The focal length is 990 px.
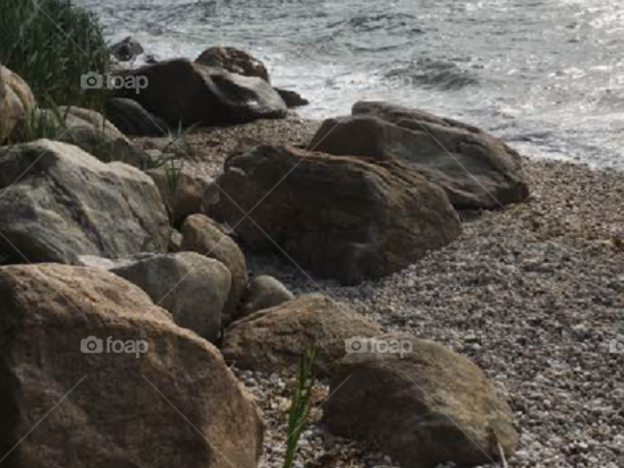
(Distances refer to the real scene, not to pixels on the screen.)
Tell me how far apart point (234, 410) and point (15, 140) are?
11.9ft

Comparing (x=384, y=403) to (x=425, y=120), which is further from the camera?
(x=425, y=120)

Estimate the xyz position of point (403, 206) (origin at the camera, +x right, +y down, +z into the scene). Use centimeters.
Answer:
(65, -19, 691)

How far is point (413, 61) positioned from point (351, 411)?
13660 millimetres

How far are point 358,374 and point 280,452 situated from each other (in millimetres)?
496

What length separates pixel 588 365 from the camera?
17.0 feet

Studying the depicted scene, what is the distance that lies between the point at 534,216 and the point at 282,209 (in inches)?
91.6

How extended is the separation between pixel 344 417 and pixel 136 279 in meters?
1.12

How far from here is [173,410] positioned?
10.8ft

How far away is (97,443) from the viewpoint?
3.13 meters

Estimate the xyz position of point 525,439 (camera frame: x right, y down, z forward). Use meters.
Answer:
(0.94, 0.90, 4.38)

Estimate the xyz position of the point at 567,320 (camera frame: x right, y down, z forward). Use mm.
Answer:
(1497, 504, 5765)

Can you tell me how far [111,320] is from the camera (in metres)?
3.26

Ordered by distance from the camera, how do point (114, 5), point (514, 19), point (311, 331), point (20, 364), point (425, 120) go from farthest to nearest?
1. point (114, 5)
2. point (514, 19)
3. point (425, 120)
4. point (311, 331)
5. point (20, 364)

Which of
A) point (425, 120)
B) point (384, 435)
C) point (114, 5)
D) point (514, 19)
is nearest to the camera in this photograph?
point (384, 435)

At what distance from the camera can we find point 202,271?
187 inches

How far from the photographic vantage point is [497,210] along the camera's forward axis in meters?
8.26

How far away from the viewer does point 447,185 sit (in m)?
8.17

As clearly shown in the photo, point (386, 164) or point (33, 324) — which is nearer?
point (33, 324)

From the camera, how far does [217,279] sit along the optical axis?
4.89 m

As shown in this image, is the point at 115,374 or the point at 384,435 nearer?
the point at 115,374

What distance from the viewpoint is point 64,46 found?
9.51 meters

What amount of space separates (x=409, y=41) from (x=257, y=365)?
15632 mm
